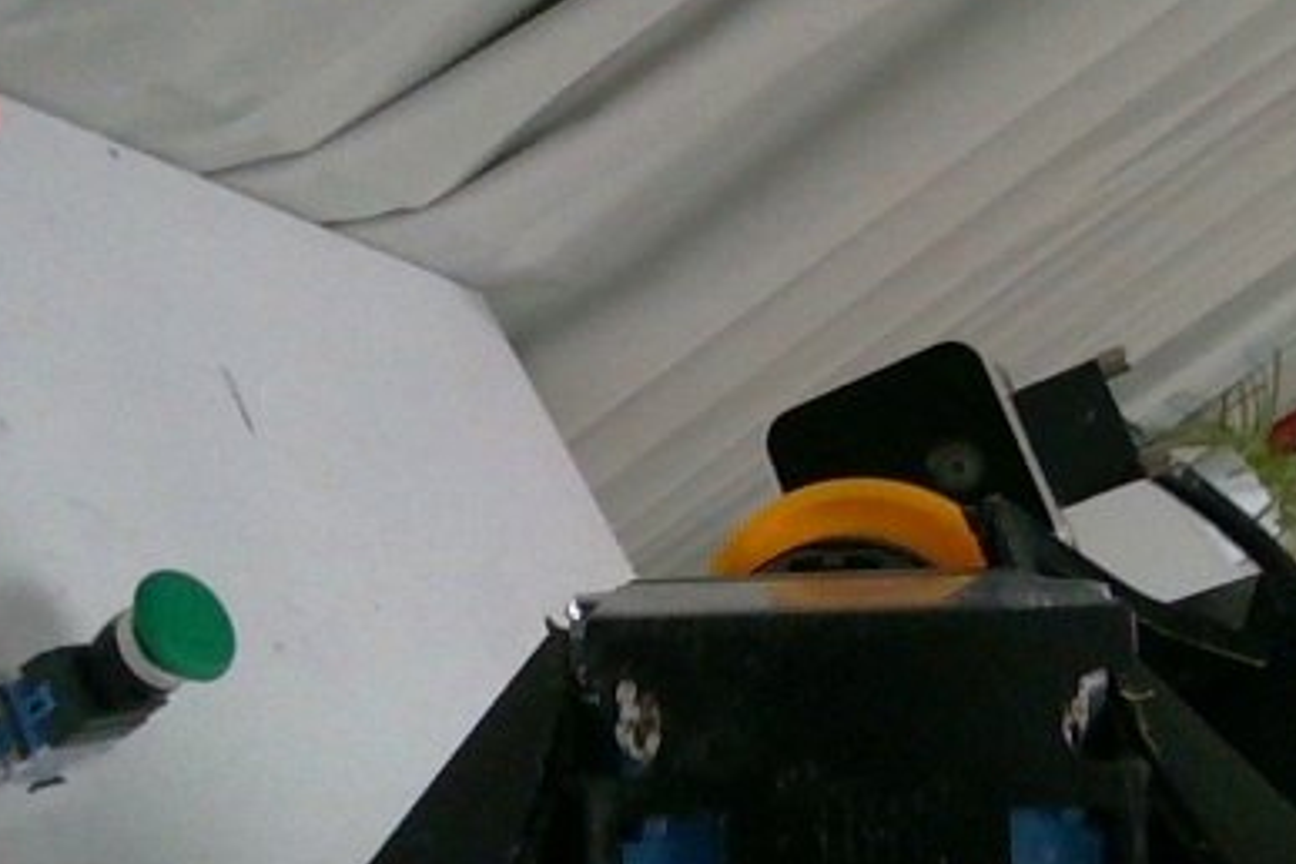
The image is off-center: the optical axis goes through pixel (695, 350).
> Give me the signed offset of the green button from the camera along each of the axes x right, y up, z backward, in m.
[-0.159, -0.082, -0.409]
